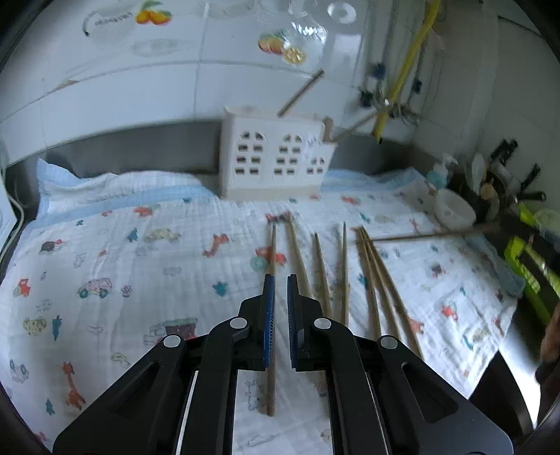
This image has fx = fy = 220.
Check whether the distance from the camera to the cartoon-print cloth at [123, 266] exceeds 10 centimeters.
yes
please estimate depth for the white utensil holder at [277, 158]
(Unit: centimeters)
Maybe 31.8 centimeters.
Which object lies further away from the lens, the surface at [324, 350] or the surface at [303, 282]?
The surface at [303, 282] is the farther one.
